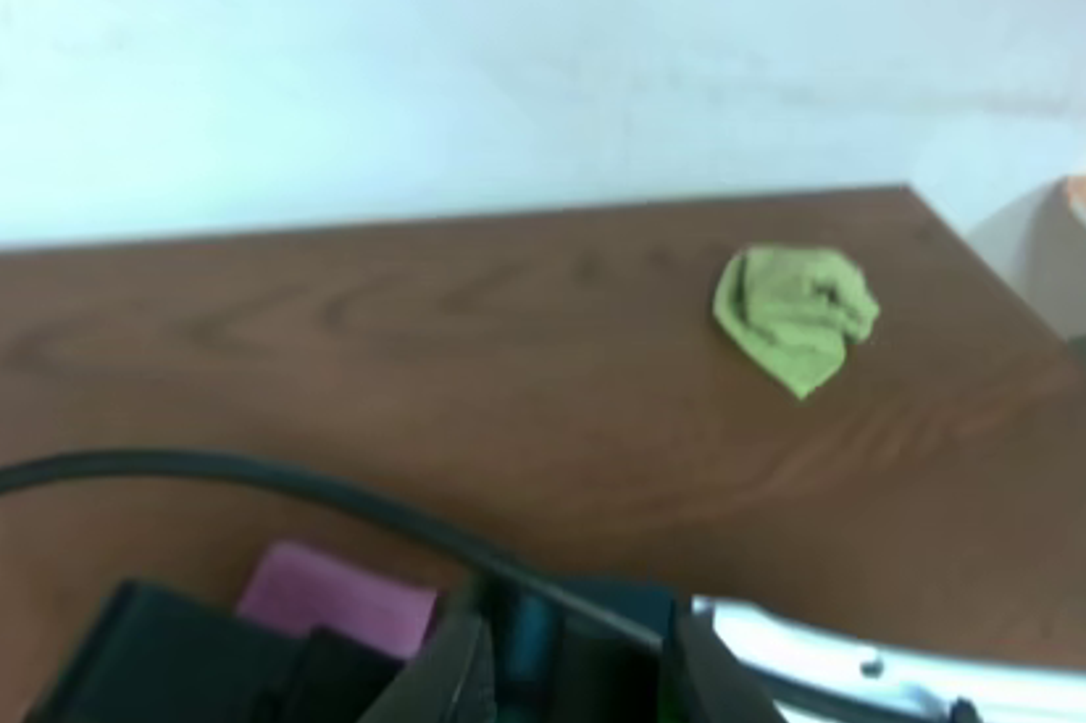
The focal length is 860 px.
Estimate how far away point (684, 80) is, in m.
0.80
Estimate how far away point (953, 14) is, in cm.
88.1
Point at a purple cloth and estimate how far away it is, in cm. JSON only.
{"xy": [308, 592], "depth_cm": 48.8}
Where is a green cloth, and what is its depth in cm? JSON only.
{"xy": [792, 301], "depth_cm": 76.4}
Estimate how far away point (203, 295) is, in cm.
63.2
